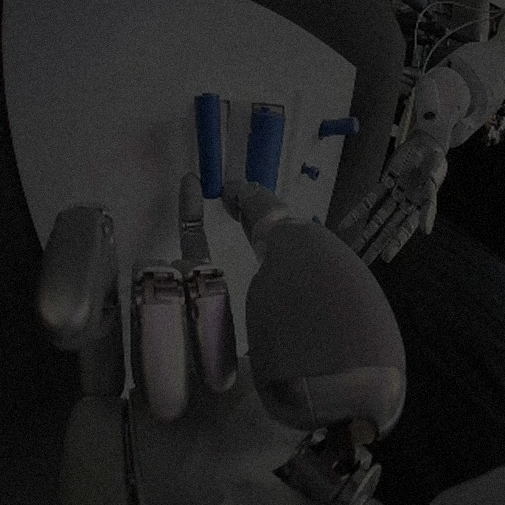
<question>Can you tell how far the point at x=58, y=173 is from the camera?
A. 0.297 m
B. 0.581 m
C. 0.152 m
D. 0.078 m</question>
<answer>D</answer>
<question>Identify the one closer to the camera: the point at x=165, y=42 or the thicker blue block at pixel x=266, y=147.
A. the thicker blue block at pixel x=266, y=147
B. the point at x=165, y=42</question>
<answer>B</answer>
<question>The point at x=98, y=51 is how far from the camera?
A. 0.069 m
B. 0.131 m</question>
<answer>A</answer>
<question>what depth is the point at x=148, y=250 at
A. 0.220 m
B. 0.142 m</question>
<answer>B</answer>
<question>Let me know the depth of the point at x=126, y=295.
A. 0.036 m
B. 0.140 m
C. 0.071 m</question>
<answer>B</answer>
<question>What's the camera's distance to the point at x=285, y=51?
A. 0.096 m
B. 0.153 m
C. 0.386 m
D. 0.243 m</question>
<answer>B</answer>
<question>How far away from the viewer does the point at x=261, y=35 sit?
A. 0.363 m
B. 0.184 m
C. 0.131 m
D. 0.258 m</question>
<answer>C</answer>
